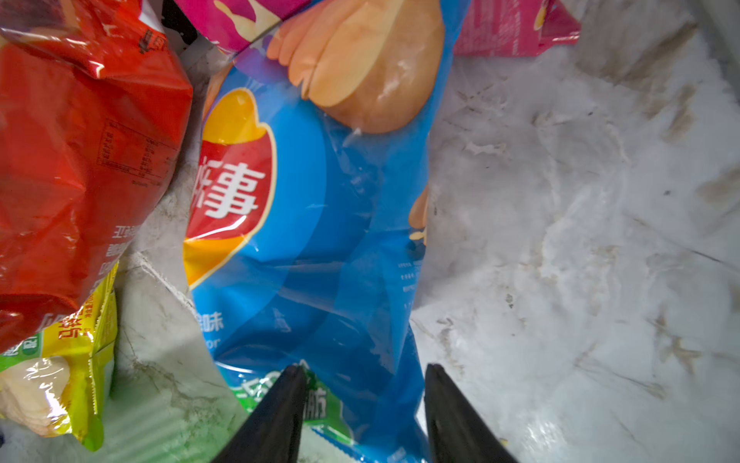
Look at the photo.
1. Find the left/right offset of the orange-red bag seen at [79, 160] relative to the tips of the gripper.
Left 15.2 centimetres.
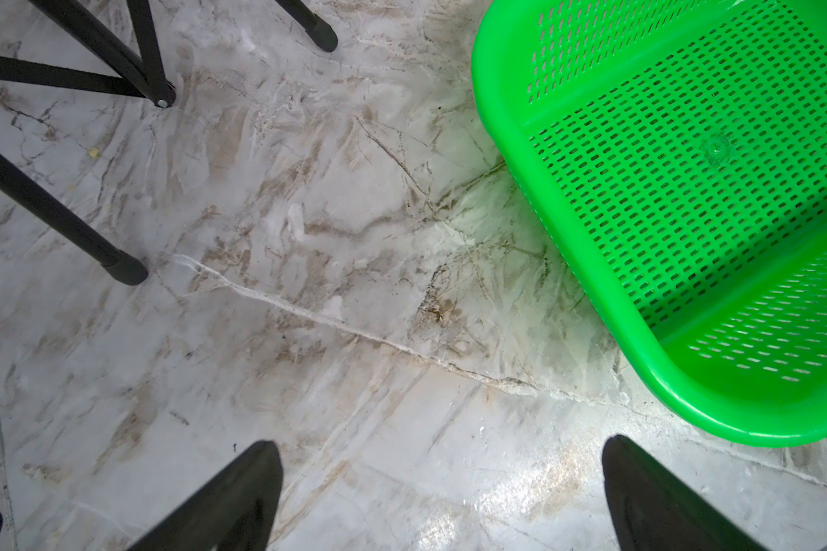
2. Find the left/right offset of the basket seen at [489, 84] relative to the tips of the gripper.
Right 2.5 centimetres.
